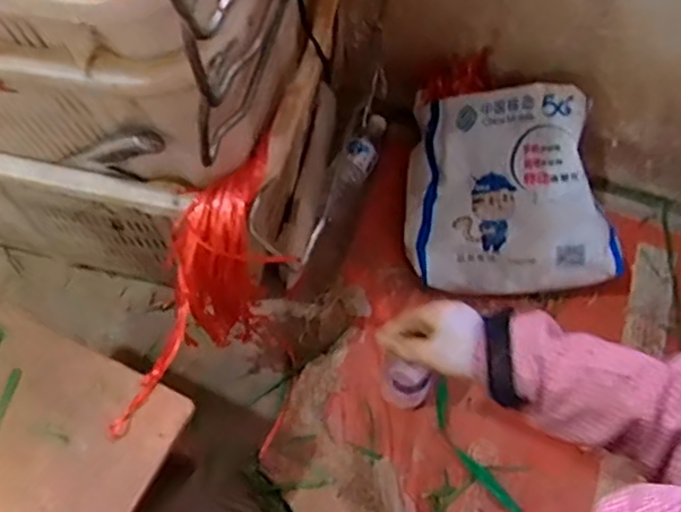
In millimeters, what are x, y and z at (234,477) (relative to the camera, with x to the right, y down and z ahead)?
(-139, 291, 858)

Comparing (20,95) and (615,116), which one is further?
(615,116)

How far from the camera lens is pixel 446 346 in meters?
0.533

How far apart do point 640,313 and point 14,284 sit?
0.918 m

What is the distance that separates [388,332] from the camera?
58.4cm

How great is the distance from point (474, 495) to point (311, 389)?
0.254m

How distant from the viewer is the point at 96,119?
0.572 meters

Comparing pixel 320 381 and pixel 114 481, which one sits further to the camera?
pixel 320 381

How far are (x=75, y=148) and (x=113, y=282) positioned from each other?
373 millimetres

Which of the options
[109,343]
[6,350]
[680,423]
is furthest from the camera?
[109,343]

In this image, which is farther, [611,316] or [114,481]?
[611,316]

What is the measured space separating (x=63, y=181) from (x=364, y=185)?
48.7cm

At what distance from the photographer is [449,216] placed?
36.23 inches

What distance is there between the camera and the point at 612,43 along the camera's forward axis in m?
0.859

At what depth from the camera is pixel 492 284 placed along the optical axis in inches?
36.50

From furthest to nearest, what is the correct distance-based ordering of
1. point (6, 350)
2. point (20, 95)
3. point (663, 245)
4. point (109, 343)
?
point (663, 245)
point (109, 343)
point (6, 350)
point (20, 95)

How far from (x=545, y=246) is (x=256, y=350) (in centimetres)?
42.9

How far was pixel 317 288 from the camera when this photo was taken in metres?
0.964

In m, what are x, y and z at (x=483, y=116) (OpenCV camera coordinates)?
(0.193, -0.188, 0.880)

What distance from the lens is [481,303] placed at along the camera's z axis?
976mm

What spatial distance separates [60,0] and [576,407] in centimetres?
44.6

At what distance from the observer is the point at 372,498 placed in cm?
83.6

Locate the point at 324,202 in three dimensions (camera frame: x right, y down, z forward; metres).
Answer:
(-0.026, -0.085, 1.032)
